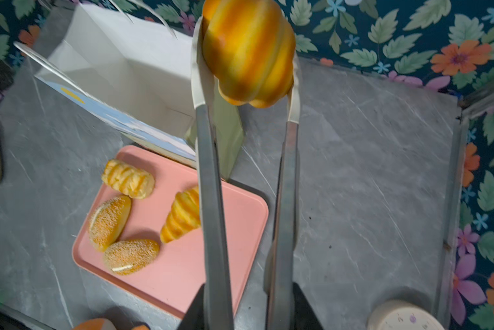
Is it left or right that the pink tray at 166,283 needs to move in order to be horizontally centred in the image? Right
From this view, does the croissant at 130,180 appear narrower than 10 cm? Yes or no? Yes
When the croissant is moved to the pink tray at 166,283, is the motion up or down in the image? Down
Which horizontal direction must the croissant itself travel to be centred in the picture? Right
